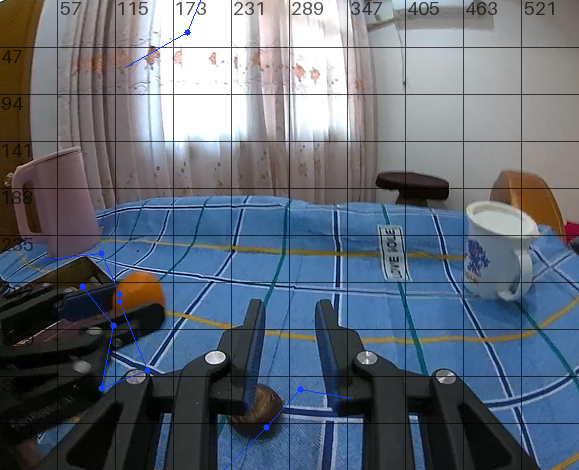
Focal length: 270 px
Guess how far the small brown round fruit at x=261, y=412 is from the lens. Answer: Approx. 13 centimetres.
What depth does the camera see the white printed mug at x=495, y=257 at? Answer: Approx. 22 centimetres.
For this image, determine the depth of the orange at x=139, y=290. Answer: Approx. 14 centimetres.
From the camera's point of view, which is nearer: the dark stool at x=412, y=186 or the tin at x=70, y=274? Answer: The tin.
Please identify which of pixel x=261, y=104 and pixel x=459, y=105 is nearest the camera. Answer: Pixel x=261, y=104.
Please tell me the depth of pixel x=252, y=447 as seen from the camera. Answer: Approx. 13 centimetres.
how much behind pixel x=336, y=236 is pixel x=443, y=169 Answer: Approx. 164 centimetres.
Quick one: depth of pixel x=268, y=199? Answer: Approx. 44 centimetres.
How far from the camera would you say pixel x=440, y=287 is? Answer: Approx. 28 centimetres.
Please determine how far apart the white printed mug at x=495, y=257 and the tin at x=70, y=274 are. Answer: Approx. 54 centimetres.
